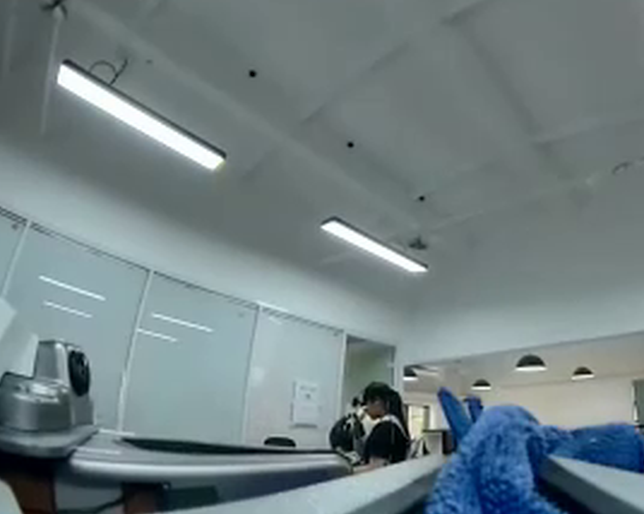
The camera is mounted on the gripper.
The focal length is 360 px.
| the point at (460, 6) distance from viewpoint | 2.0 m. |
| the point at (537, 327) distance from viewpoint | 3.4 m. |
| the point at (409, 61) distance from viewpoint | 2.5 m. |
| the point at (609, 260) distance from viewpoint | 3.0 m. |
| the point at (630, 46) distance from viewpoint | 1.6 m. |
| the point at (404, 104) distance from viewpoint | 2.8 m. |
| Distance (the point at (462, 44), the point at (630, 46)) | 1.2 m. |
